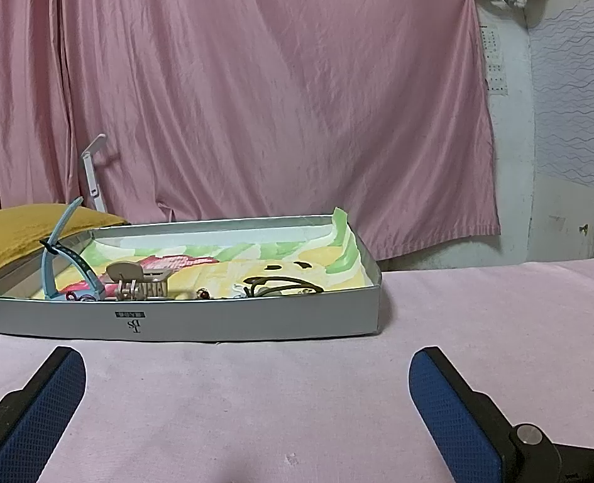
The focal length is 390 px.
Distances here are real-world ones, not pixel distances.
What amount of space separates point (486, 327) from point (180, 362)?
231 mm

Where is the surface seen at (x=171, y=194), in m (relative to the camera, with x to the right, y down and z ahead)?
(-0.489, -0.186, 1.456)

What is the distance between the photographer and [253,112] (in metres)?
1.31

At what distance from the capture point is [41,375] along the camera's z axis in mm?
77

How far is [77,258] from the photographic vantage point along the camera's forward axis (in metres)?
0.30

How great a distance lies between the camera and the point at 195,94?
1.32m

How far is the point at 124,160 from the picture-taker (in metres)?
1.44

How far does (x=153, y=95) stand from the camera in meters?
1.32

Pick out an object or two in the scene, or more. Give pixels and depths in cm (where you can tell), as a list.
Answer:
- blue strap-like band (56, 247)
- shallow grey box (178, 323): 26.3 cm

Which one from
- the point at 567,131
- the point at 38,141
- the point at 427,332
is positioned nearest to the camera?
the point at 427,332

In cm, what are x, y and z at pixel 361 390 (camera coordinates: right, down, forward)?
(4.1, 8.9, 22.0)

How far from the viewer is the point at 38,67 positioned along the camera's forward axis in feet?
4.10

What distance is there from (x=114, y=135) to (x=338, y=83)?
0.90m

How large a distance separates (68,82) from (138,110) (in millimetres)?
358

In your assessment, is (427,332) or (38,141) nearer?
(427,332)

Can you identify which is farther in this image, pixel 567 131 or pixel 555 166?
pixel 555 166

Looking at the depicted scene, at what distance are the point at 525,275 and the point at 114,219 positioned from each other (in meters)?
0.97

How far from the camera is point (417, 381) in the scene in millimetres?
104
